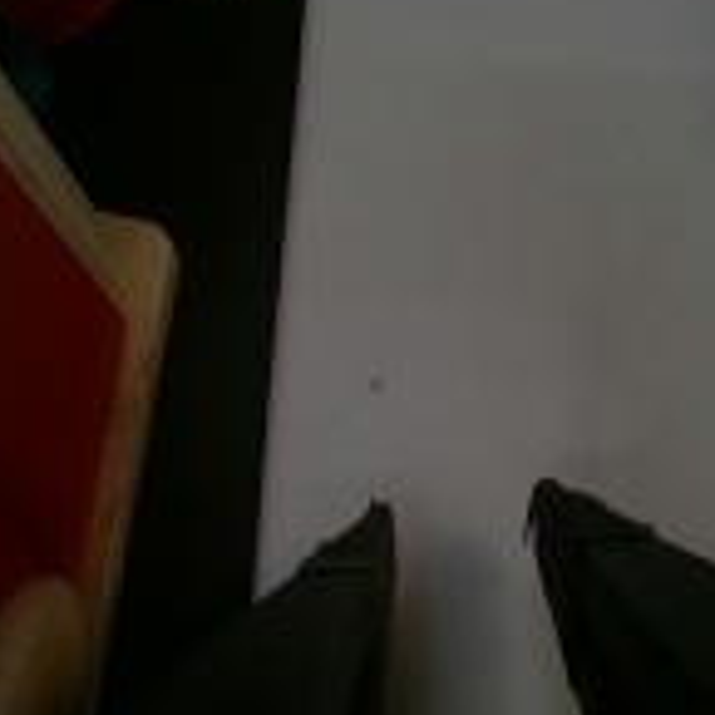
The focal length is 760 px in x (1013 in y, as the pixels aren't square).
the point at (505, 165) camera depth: 0.179 meters
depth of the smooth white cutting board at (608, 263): 0.171 meters
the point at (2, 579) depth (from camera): 0.131 meters
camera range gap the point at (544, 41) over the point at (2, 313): 0.058 meters
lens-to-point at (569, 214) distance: 0.175 meters
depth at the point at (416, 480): 0.164 meters
